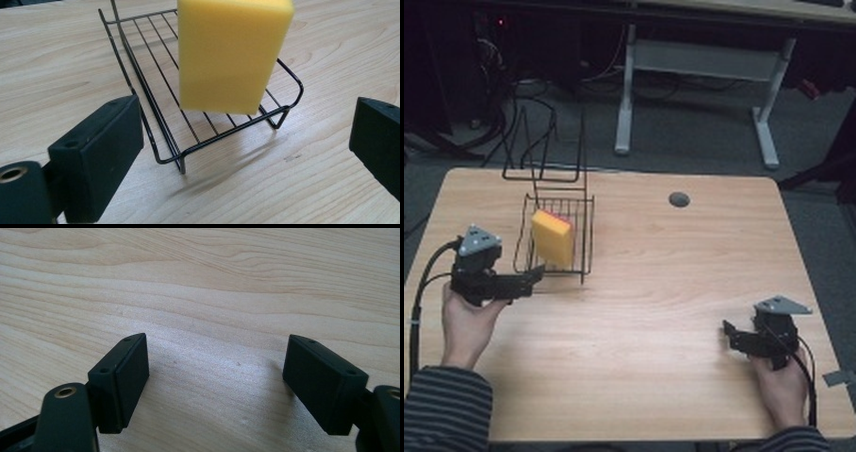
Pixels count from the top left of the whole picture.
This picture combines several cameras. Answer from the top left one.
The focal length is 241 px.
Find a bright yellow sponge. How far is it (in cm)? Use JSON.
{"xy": [234, 43], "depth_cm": 15.6}
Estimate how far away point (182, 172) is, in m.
0.209
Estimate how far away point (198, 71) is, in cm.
17.4
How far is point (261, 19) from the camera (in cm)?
14.3
